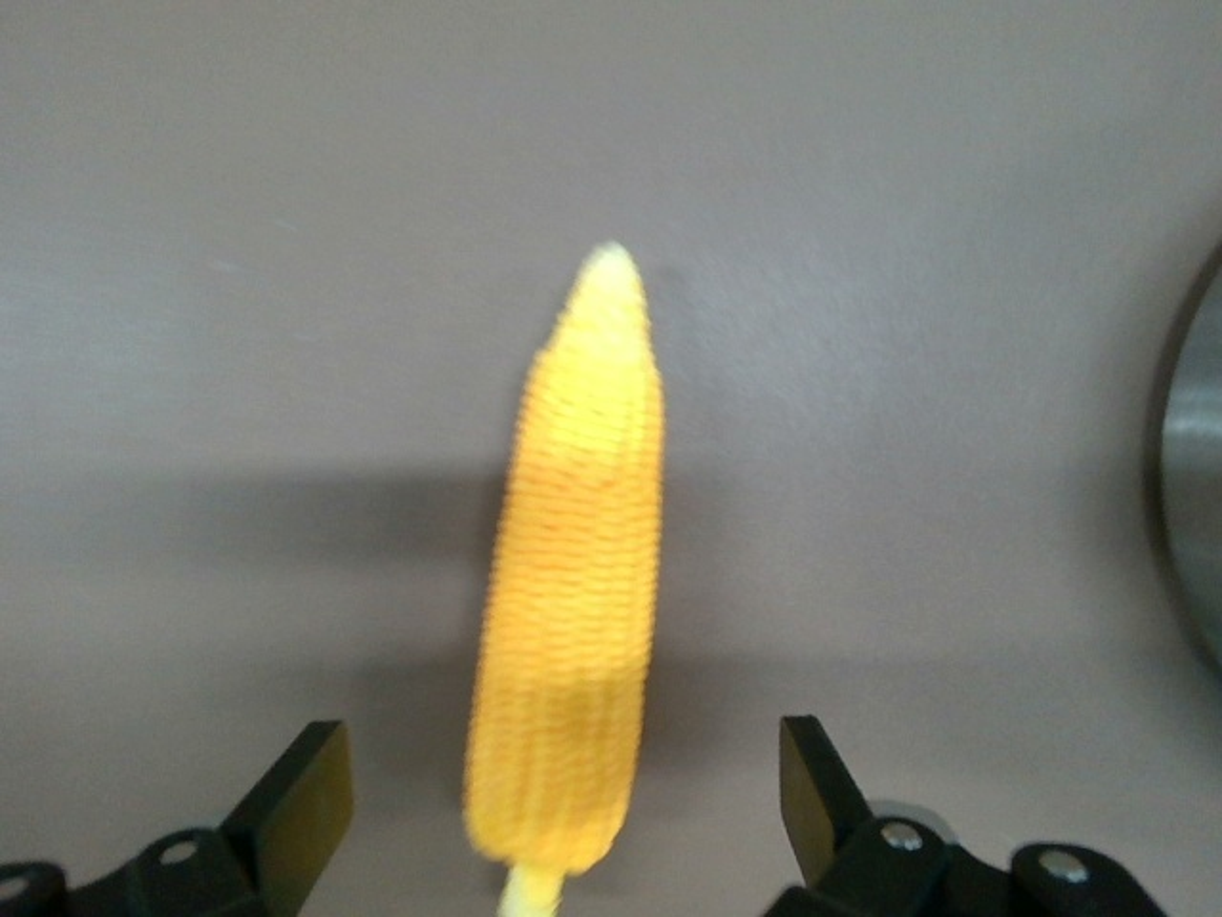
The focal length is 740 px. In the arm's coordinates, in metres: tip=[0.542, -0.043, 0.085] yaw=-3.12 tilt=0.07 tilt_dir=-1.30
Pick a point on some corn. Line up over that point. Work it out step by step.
Corn: pixel (554, 740)
Spot straight below the gripper: (577, 674)
Error right in the image ≈ -0.007 m
Error up in the image ≈ -0.018 m
Image right, in the arm's axes = (cos(yaw), sin(yaw)) = (cos(-3.12), sin(-3.12)) = (-1.000, -0.022)
Image up, in the arm's axes = (-sin(yaw), cos(yaw)) = (0.022, -1.000)
Move = error right × image right + error up × image up = -0.007 × (-1.000, -0.022) + (-0.018) × (0.022, -1.000) = (0.007, 0.018) m
Target = tip + move = (0.542, -0.043) + (0.007, 0.018) = (0.549, -0.025) m
Distance to move = √(0.007² + 0.018²) = 0.019 m
Lined up already (within 0.02 m)? 0.019 < 0.02, so yes
